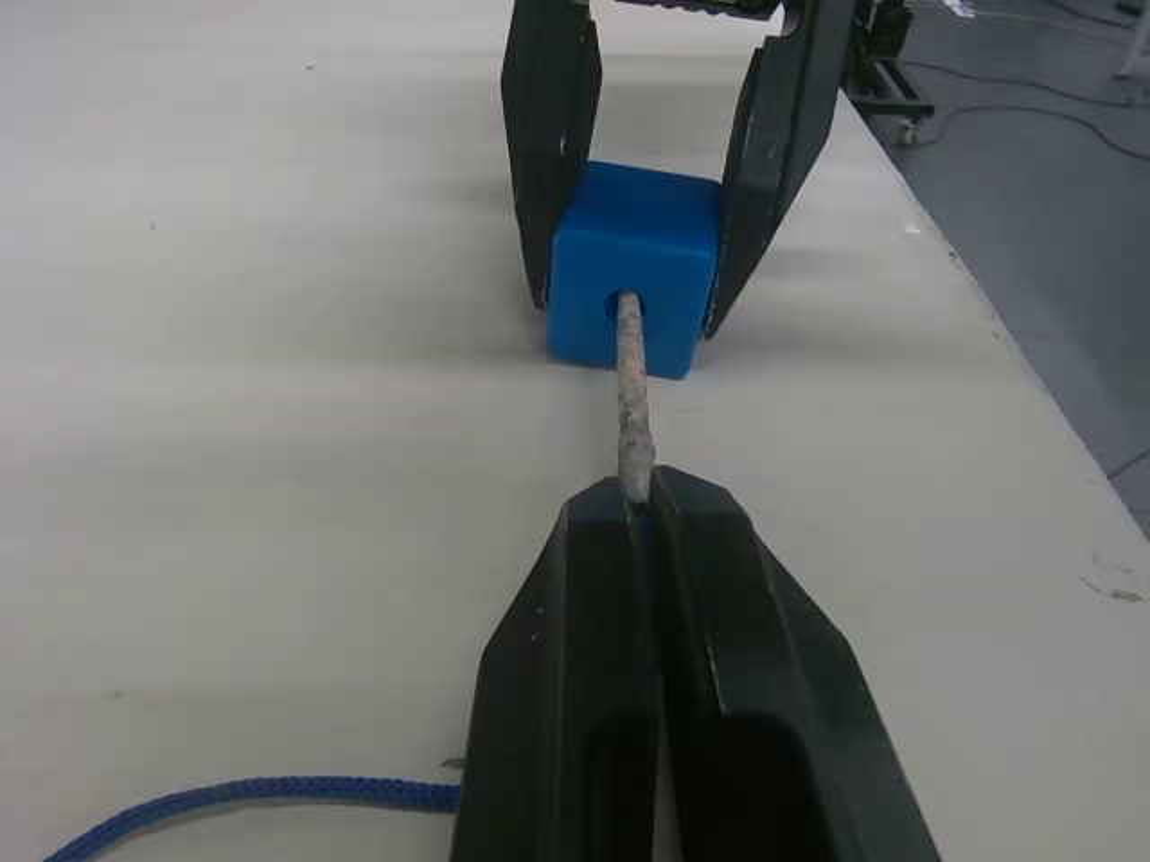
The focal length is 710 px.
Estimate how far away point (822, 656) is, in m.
0.065
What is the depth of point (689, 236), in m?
0.124
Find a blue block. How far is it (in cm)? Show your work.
Pixel: (640, 228)
Endpoints: (555, 257), (713, 282)
Span in pixels = √((713 − 555)² + (282 − 257)²) = 160 px
True span ≈ 2.8 cm
Distance from the camera = focal length × true span ÷ span in pixels = 710 × 2.8 ÷ 160 = 12.4 cm
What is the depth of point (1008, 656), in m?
0.097
